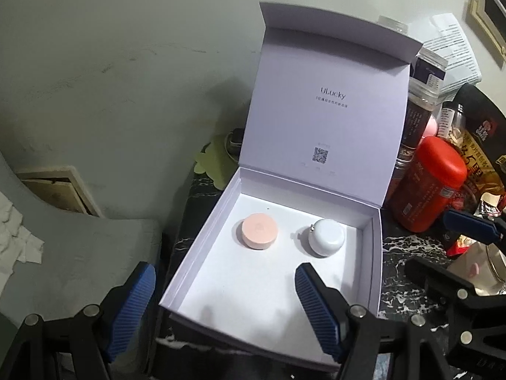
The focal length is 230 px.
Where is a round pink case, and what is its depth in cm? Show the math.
Position in the image: (258, 230)
Edge pixels: (240, 231), (278, 231)
Size in the image = 278 − 240 = 38 px
Physical size ≈ 5.1 cm
Distance from the camera = focal length × physical size / size in the image = 230 × 5.1 / 38 = 30.9 cm
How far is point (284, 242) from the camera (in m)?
0.31
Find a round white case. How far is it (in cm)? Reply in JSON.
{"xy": [326, 238], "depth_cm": 27.6}
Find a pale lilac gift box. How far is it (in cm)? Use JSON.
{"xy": [193, 254], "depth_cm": 25.4}
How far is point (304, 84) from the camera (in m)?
0.27
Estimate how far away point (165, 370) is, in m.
0.20
